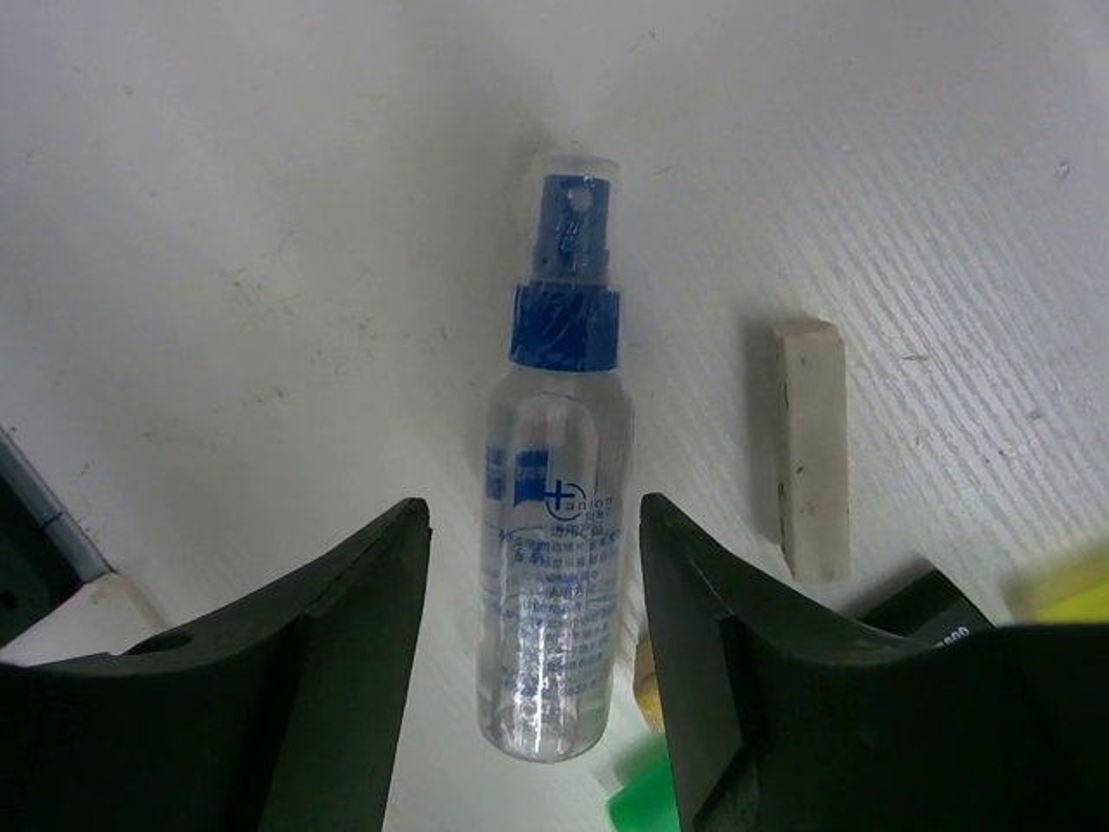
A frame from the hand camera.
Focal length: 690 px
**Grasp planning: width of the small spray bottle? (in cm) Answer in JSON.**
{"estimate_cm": 3}

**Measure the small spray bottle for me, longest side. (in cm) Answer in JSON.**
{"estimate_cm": 14}

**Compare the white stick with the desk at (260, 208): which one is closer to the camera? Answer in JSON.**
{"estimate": "white stick"}

